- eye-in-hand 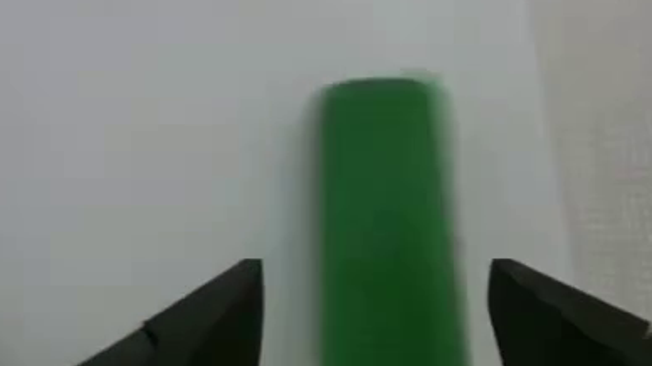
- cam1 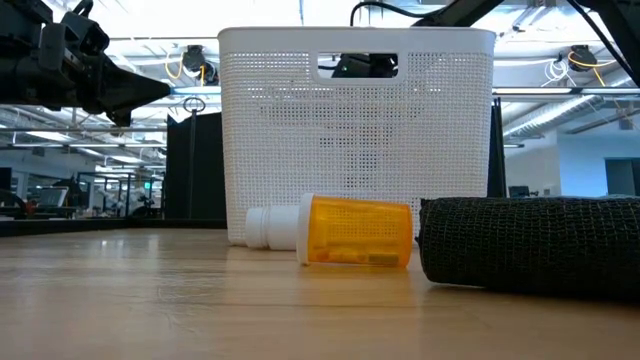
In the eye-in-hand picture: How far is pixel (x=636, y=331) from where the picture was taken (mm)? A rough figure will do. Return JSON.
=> {"answer_mm": 72}
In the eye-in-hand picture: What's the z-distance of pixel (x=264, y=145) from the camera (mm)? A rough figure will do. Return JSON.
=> {"answer_mm": 175}
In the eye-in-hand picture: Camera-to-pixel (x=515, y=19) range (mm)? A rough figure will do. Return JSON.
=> {"answer_mm": 200}
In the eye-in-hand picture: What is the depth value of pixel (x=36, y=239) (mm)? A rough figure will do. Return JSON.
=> {"answer_mm": 158}
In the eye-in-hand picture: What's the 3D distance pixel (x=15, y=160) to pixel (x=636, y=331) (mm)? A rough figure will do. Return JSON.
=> {"answer_mm": 161}
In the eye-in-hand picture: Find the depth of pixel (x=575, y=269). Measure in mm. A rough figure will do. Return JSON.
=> {"answer_mm": 192}
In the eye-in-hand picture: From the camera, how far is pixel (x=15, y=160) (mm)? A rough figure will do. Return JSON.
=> {"answer_mm": 159}
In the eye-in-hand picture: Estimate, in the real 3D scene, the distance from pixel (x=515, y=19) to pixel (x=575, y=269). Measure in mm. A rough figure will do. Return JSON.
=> {"answer_mm": 93}
